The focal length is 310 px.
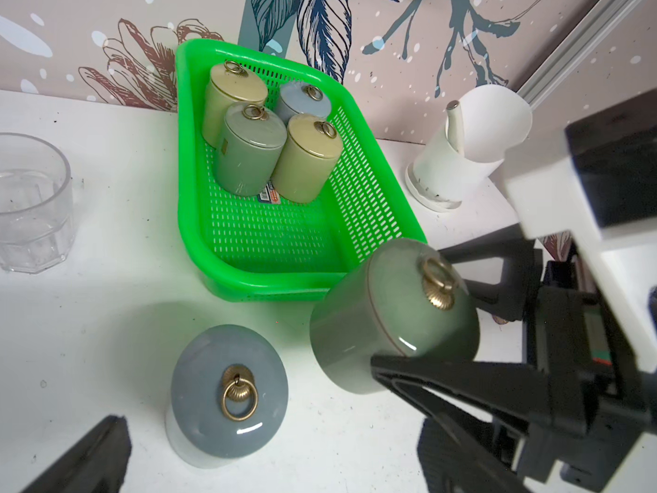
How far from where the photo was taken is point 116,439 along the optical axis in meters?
0.079

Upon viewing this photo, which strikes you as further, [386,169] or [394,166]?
[394,166]

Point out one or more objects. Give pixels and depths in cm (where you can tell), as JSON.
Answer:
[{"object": "grey canister", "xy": [228, 392], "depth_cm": 18.7}, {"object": "green canister", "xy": [392, 314], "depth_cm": 18.0}, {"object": "clear glass", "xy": [2, 197]}]

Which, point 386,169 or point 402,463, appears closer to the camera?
point 402,463

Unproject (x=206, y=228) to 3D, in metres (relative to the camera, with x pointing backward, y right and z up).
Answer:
(-0.358, -0.147, 0.020)

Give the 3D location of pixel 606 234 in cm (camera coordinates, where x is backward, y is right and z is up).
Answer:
(-12.6, 9.4, 0.4)

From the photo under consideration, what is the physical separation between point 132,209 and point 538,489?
20.87 inches

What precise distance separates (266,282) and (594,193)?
0.617 ft

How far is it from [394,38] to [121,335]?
61.7 centimetres

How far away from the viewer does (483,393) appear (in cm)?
15.1

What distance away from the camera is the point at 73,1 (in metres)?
0.343

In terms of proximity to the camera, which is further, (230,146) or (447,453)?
(230,146)

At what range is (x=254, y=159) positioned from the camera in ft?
1.203

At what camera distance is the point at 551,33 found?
74.6cm

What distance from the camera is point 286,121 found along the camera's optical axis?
1.486 feet

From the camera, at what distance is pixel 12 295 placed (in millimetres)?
230

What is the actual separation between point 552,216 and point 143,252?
330 millimetres

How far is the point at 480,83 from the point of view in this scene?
77.9 cm
